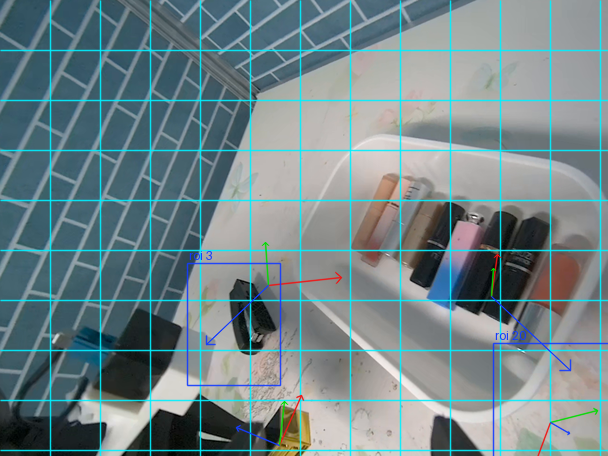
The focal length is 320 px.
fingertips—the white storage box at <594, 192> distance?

191 mm

